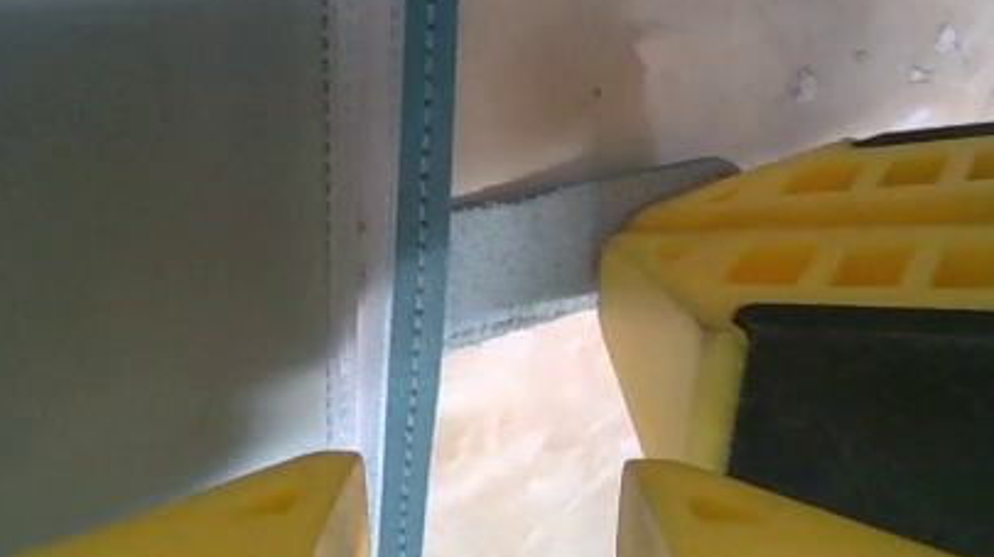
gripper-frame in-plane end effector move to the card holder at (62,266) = Left by 4 cm and up by 2 cm
